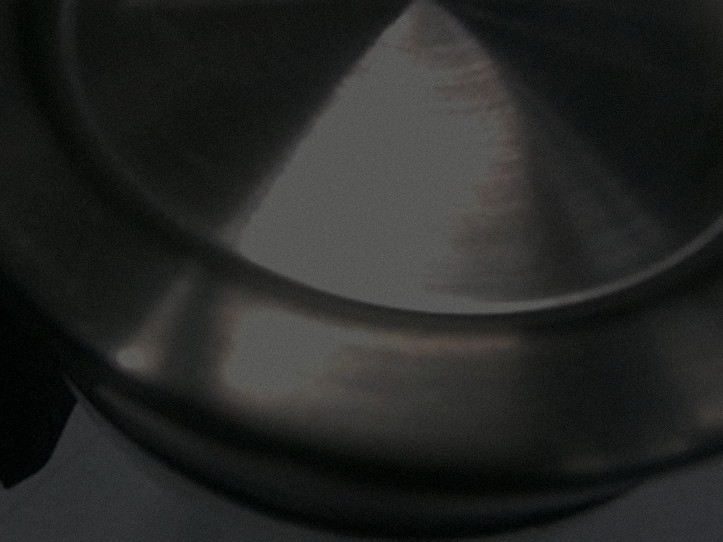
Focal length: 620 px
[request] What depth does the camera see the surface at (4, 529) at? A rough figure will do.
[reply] 16 cm
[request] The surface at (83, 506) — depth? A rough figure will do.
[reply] 16 cm
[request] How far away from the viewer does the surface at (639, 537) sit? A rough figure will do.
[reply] 17 cm
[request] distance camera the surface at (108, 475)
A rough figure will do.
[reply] 16 cm
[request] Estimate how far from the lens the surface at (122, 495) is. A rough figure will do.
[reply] 16 cm
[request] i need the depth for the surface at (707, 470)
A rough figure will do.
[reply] 18 cm
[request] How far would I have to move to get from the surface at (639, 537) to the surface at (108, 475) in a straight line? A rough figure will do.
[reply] 14 cm
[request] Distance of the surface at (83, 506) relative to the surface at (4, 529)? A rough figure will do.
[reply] 2 cm
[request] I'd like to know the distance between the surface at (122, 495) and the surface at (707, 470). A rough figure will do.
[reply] 16 cm
